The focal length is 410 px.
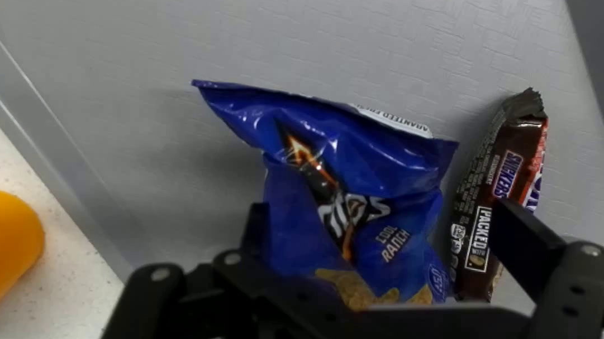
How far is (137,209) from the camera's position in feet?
0.81

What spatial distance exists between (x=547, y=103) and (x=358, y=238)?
5.19 inches

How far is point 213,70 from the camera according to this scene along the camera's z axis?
21.8cm

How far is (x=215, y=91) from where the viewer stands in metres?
0.18

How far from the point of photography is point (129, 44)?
0.707ft

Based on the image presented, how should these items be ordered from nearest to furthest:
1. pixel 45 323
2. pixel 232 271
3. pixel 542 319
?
pixel 542 319 → pixel 232 271 → pixel 45 323

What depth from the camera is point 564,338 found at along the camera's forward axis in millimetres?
74

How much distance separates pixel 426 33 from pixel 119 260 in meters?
0.21

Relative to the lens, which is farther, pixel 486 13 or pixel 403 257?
pixel 486 13

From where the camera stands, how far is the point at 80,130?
233mm

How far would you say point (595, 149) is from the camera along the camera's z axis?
222mm

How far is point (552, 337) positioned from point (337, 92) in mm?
164

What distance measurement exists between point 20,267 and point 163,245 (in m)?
0.08

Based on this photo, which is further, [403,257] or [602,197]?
[602,197]

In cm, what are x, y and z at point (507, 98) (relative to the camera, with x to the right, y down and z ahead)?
(10.8, -3.8, 21.5)

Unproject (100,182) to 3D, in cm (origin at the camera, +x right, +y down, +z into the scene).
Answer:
(-12.0, 0.7, 24.2)

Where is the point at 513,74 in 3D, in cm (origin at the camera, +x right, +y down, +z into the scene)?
(10.9, -4.9, 21.1)

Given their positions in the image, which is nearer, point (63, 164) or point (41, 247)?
point (63, 164)

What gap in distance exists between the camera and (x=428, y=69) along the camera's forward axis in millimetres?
212

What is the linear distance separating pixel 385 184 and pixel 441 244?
105mm

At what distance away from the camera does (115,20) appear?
212 mm

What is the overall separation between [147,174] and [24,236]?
84mm

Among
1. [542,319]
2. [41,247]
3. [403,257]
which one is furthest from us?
[41,247]
